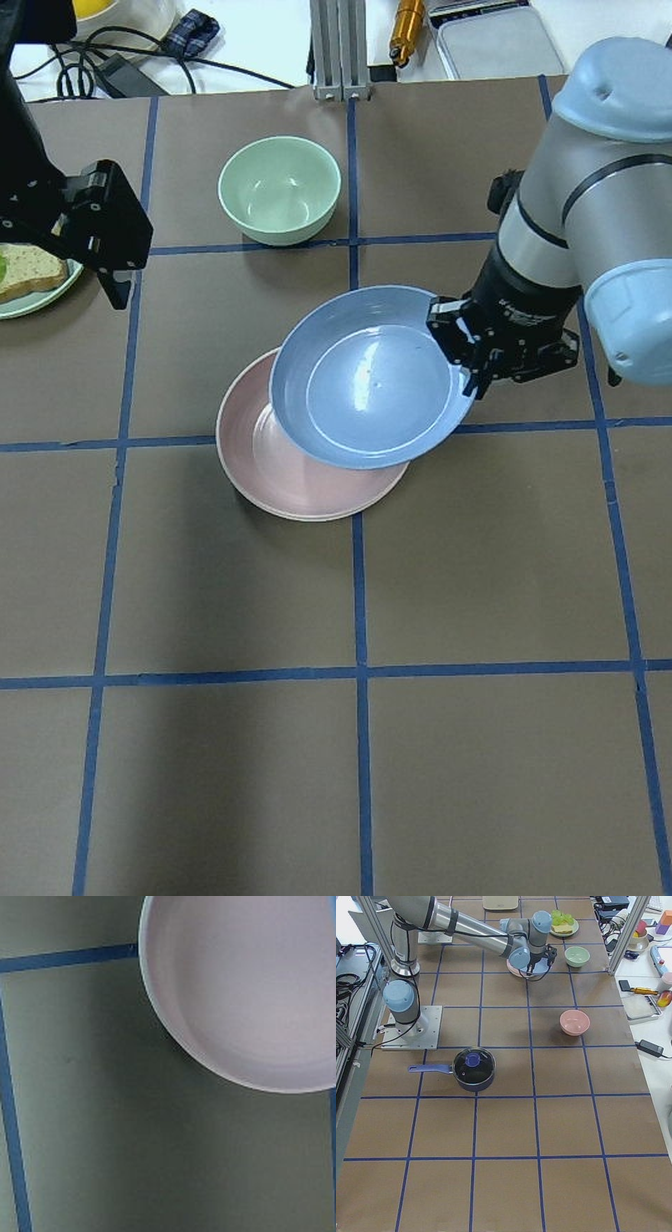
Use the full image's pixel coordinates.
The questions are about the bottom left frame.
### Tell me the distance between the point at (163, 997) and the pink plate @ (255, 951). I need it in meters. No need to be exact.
About 0.08 meters

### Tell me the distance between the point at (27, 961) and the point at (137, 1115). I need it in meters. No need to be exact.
About 0.14 meters

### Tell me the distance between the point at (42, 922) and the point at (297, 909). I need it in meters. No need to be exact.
About 0.18 meters

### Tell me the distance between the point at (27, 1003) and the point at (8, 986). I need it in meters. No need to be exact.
About 0.02 meters

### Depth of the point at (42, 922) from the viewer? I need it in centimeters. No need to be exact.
About 46 centimeters

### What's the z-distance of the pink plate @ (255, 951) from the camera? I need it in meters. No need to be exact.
About 0.48 meters

